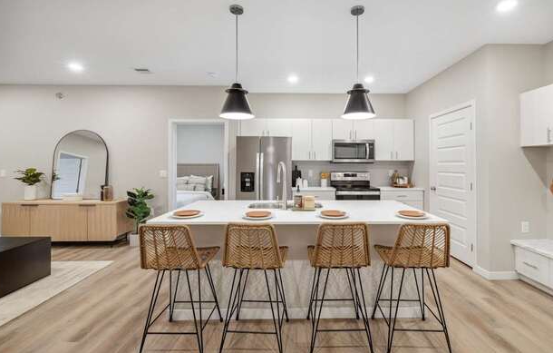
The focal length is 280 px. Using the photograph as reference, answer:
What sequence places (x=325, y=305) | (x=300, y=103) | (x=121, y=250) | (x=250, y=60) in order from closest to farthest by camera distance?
(x=325, y=305), (x=250, y=60), (x=121, y=250), (x=300, y=103)

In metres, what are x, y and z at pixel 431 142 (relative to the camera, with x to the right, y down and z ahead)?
(2.39, -0.53, 4.25)

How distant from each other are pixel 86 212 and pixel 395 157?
512 centimetres

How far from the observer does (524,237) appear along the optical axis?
3.07 meters

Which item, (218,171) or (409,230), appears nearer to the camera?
(409,230)

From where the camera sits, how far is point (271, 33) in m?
2.95

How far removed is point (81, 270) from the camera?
11.4 ft

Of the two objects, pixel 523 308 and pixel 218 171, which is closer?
pixel 523 308

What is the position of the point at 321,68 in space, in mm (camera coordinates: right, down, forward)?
(631, -1508, 3899)

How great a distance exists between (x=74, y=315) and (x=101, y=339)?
1.87 ft

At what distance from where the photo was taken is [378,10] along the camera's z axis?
250 cm

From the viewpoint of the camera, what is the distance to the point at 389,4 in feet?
7.89

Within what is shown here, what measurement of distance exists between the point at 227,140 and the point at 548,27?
4.27m

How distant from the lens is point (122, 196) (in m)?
4.92

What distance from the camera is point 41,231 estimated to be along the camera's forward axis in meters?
4.41

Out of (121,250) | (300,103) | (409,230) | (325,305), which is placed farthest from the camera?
(300,103)

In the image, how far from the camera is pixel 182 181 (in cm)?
722

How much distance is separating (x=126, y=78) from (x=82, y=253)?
2.73m

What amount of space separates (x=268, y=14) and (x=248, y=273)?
7.63 ft

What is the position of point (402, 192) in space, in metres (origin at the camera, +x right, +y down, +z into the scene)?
(2.07, 0.27, 4.59)

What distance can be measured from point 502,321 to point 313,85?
3.80 m

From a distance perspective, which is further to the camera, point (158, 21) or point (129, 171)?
point (129, 171)

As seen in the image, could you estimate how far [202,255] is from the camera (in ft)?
6.74
